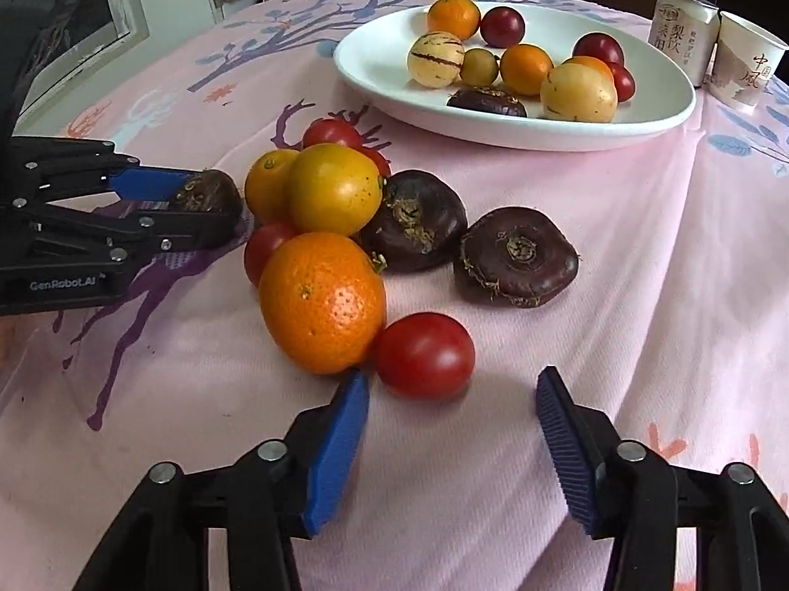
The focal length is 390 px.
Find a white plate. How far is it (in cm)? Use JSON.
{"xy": [372, 54], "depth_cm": 26.5}
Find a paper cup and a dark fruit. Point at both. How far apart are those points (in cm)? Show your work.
Paper cup: pixel (749, 54), depth ≈ 22.4 cm
Dark fruit: pixel (513, 258), depth ≈ 13.9 cm
Difference across the image ≈ 30.1 cm
Depth difference = 22.4 − 13.9 = 8.5 cm
Distance = √(difference across the image² + depth difference²) = √(30.1² + 8.5²) = 31.3 cm
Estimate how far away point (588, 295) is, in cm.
15.0
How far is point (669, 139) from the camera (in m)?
0.226
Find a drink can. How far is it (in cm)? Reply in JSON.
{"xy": [686, 23], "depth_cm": 24.5}
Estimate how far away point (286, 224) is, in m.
0.141
